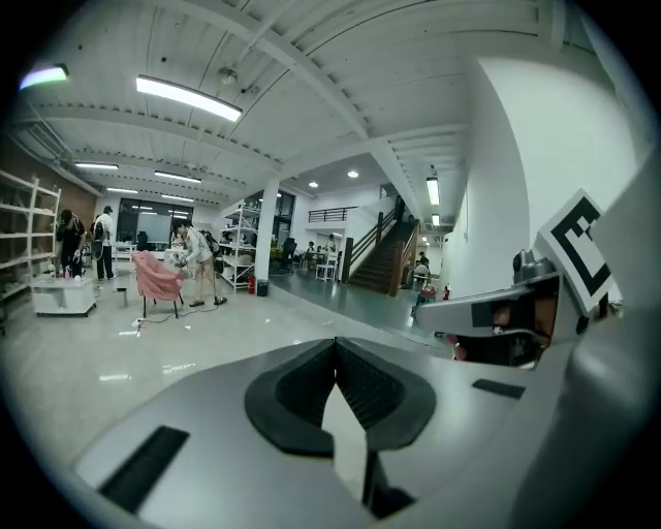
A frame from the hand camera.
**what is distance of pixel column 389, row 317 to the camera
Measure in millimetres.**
2169 mm

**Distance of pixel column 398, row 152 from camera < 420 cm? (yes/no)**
yes

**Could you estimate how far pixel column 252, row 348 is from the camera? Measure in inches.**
57.8 in

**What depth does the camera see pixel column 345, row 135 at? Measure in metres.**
1.949 m

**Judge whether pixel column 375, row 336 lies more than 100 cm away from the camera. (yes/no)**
yes

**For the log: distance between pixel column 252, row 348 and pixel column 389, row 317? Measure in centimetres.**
185.7 cm

